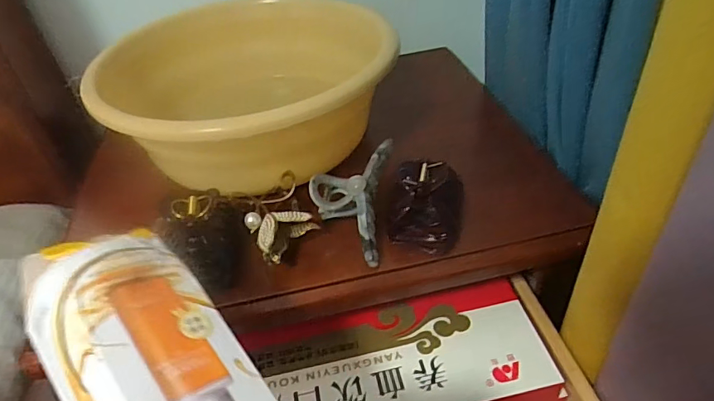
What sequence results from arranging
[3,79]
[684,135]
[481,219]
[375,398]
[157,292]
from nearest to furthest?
[684,135] → [157,292] → [375,398] → [481,219] → [3,79]

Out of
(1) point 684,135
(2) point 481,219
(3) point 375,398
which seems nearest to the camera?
(1) point 684,135

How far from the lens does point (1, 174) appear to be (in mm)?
572

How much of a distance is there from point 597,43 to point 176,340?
0.375m

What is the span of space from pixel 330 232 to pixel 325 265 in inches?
1.37

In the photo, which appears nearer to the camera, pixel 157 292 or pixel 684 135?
pixel 684 135

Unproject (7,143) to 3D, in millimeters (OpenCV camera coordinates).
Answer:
(-403, -65, 546)

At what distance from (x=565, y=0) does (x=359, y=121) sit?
0.220 metres

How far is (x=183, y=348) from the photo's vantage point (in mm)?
251

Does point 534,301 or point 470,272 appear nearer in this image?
point 470,272

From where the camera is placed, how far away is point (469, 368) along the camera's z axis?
0.396m

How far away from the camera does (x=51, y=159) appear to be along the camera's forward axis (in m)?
0.575

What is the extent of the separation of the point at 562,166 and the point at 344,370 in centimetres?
29.2

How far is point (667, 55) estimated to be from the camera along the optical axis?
0.244 metres

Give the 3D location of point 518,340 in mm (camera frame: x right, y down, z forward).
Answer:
(140, 122, 411)

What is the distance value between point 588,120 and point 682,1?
199 mm

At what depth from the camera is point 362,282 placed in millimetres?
386

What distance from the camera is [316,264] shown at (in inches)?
16.05

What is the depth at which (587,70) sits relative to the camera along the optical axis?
0.401m

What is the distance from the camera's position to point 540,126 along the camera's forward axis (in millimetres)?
496

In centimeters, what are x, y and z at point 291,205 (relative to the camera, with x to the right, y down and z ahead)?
(-6.0, 0.5, 42.9)

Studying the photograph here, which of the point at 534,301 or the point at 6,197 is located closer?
the point at 534,301

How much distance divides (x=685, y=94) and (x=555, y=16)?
0.703 feet
